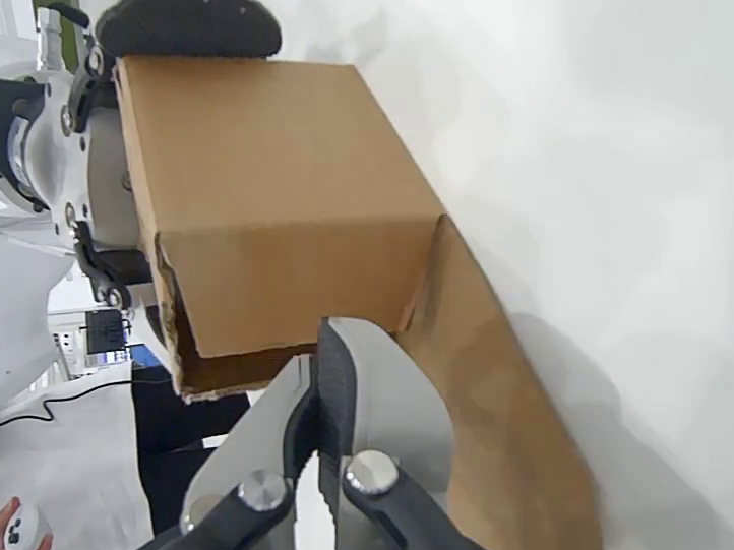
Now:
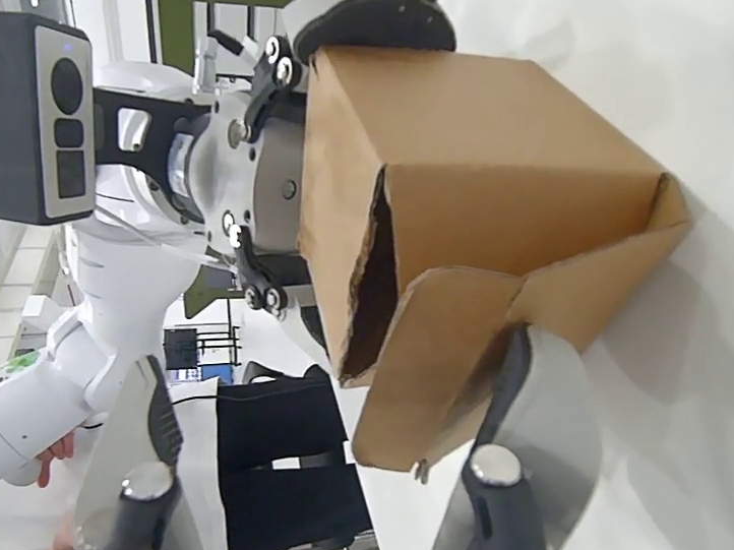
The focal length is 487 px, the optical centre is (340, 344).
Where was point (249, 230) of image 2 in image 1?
[87, 225]
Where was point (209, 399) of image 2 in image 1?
[124, 384]
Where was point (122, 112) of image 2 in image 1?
out of view
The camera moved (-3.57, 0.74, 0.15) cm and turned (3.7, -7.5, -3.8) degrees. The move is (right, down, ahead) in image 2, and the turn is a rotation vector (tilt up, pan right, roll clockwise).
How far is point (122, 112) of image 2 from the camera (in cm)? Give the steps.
In image 1: out of view, so can't triangulate
Estimated depth ≈ 22.4 cm
